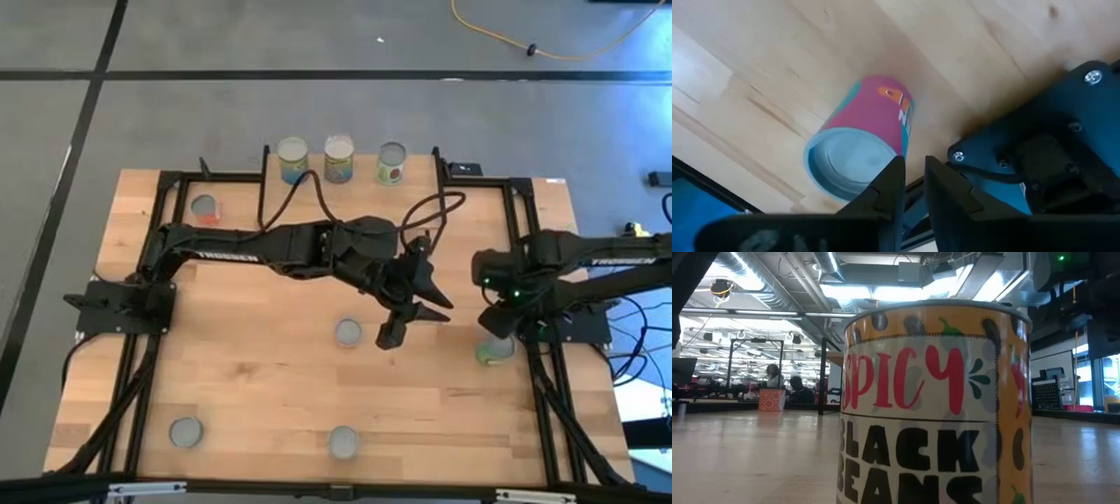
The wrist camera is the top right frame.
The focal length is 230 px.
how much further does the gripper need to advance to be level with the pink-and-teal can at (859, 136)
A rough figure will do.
The approach-axis offset between the TCP and the pink-and-teal can at (859, 136) is 1 inch.

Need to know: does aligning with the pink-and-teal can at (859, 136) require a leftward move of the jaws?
Yes

